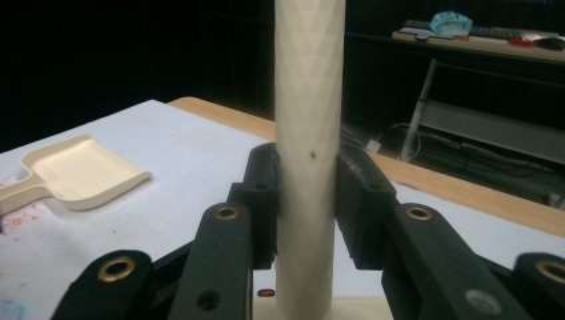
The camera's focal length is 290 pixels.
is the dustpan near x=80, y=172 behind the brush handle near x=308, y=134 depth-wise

yes

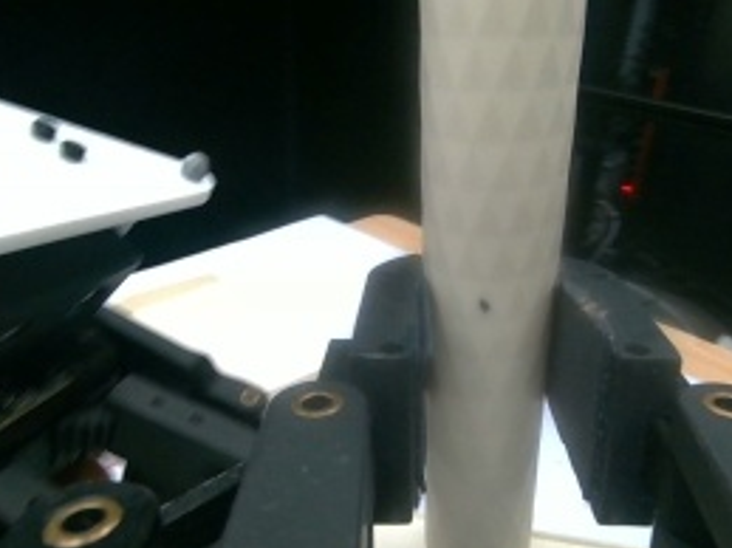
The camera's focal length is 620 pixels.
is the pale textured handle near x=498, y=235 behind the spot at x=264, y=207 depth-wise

no

